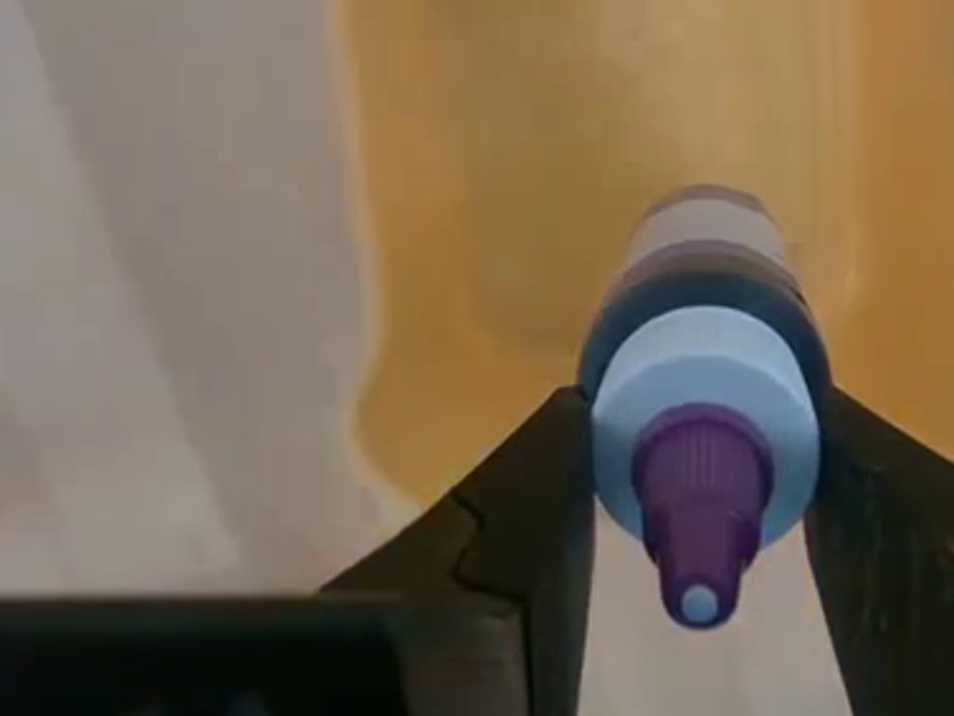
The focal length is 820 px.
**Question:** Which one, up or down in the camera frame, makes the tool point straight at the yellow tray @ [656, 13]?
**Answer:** Up

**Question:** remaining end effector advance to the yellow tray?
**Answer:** 5.3 inches

